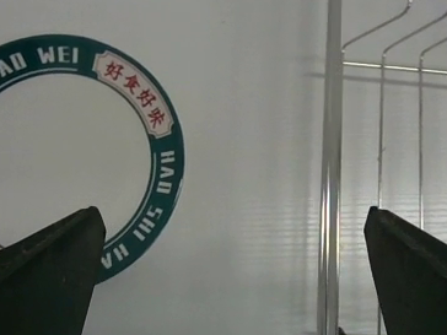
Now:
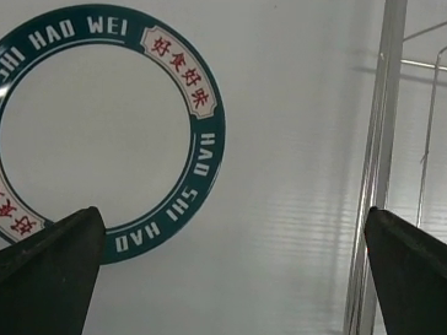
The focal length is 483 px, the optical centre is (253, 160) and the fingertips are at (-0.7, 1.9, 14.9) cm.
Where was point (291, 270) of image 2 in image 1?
[263, 277]
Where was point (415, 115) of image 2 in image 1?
[368, 115]
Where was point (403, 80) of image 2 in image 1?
[353, 81]
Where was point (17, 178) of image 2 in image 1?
out of view
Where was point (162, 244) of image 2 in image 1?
[132, 265]
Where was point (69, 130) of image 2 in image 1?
[29, 161]
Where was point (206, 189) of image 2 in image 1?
[171, 206]
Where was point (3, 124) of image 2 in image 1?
out of view
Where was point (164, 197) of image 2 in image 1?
[129, 217]
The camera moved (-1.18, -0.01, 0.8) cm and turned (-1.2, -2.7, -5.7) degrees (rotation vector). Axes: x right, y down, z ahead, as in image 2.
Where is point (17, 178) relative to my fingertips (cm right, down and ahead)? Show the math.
In image 1: out of view, so can't triangulate
Estimated depth ≈ 32.8 cm
Right of the camera ≈ -16.2 cm
Down from the camera ≈ 1.3 cm
From the fingertips = (right, down, depth) - fingertips = (-16.2, 1.3, 32.8) - (-0.7, 1.9, 14.9) = (-15.5, -0.6, 17.9) cm
Between the fingers? no
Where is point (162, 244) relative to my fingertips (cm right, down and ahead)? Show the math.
In image 1: (132, 265)
Lens distortion: small
Corrected for the turn = (132, 265) rotated by (1.2, 2.7, 5.7) degrees = (147, 242)
Parallax in x = 147 - 162 = -15 px
Pixels from centre = 147 - 253 = -106 px
Depth = (focal length × move right - pixels from centre × move ahead) / parallax = (483 × (-1.18) - (-106) × 0.8) / (-15) = (-569.94 - (-84.8)) / (-15) = -485.14 / (-15) = 32.3 cm
Right of the camera = (x - centre x) × depth / focal length = (162 - 253) × 32.3 / 483 = -6.1 cm
Down from the camera = (y - centre y) × depth / focal length = (244 - 160) × 32.3 / 483 = 5.6 cm
From the fingertips = (right, down, depth) - fingertips = (-6.1, 5.6, 32.3) - (-0.7, 1.9, 14.9) = (-5.4, 3.7, 17.4) cm
Between the fingers? no
